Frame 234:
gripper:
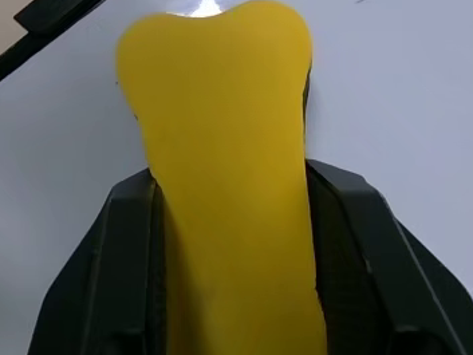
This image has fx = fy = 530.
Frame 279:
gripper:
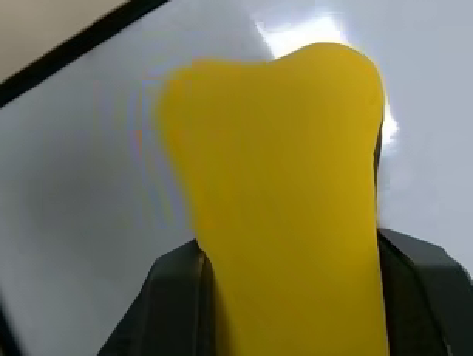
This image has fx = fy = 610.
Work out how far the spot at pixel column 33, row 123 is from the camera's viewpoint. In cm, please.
approximately 11.5 centimeters

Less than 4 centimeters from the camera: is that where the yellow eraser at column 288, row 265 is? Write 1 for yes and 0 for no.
0

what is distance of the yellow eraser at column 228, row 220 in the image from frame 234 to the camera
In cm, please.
approximately 9.0 centimeters

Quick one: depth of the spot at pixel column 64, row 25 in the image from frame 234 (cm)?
approximately 11.2 centimeters

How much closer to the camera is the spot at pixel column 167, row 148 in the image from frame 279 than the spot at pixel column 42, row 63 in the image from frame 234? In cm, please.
2.0 centimeters

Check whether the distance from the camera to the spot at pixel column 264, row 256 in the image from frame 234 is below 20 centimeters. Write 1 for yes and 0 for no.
1

